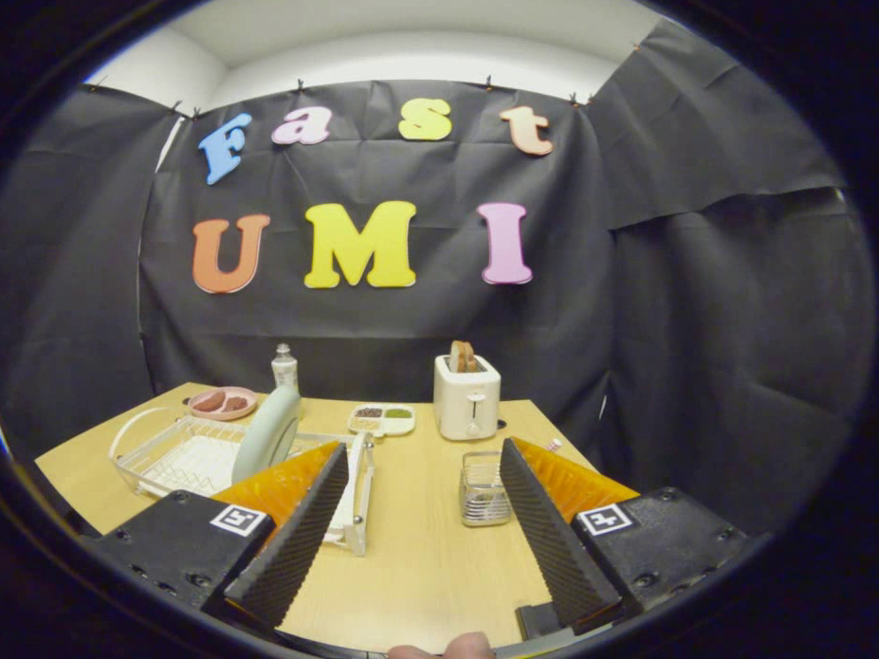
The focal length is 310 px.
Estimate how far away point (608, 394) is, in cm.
96.0
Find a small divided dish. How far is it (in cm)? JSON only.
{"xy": [379, 418], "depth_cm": 68.8}
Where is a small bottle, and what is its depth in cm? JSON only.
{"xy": [283, 363], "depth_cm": 64.2}
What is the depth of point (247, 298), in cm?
83.9
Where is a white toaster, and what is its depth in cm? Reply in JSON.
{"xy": [464, 390], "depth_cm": 59.5}
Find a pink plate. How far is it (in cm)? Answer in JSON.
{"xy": [236, 392], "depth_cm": 73.7}
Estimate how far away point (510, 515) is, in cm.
32.0
